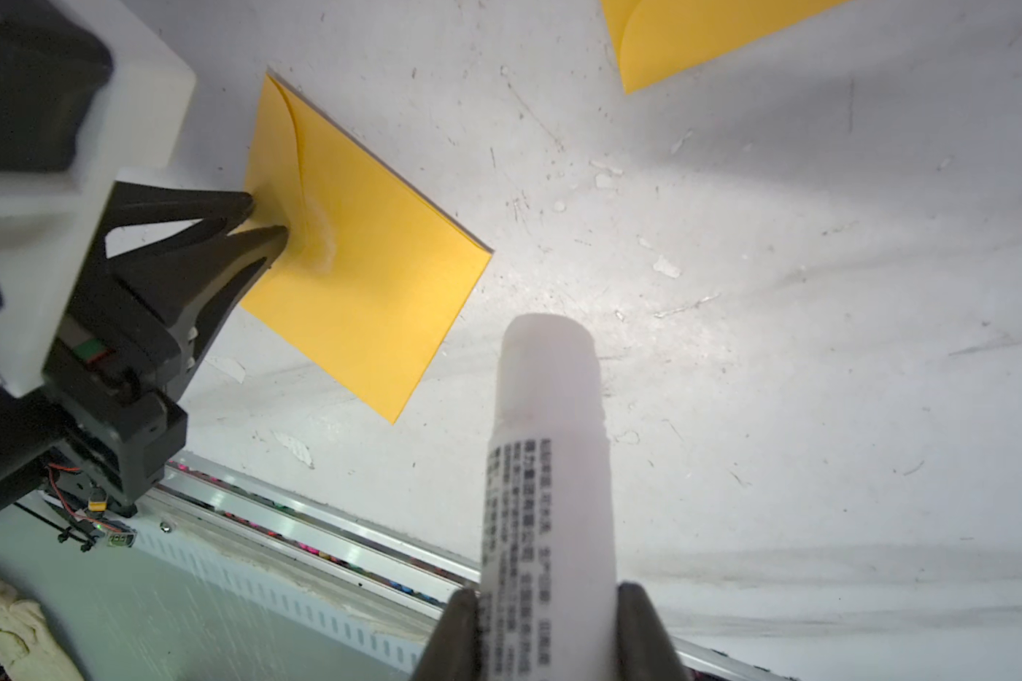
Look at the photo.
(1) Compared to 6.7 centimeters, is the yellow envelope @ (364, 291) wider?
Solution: Yep
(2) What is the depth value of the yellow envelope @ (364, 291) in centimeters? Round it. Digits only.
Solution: 22
